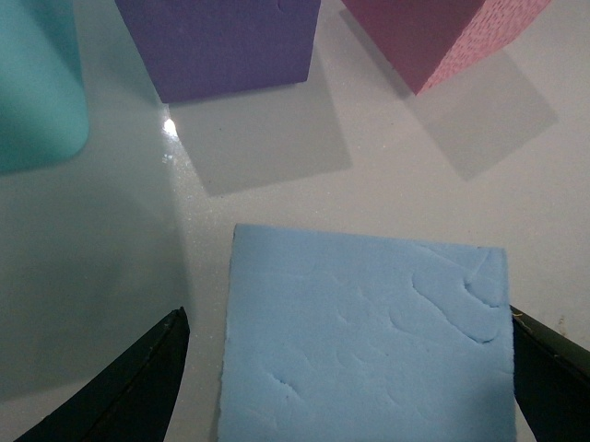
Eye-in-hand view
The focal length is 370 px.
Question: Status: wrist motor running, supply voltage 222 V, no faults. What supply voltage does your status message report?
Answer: 222 V

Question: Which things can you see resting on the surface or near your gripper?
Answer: I can see a light blue block, a dark purple block, a pink block and a teal object with a rounded corner.

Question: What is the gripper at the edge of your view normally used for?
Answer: Grasping and holding objects.

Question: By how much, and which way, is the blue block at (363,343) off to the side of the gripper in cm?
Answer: right by 0.5 cm

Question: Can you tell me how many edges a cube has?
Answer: A cube has twelve edges.

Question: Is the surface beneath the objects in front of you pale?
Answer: Yes, it is.

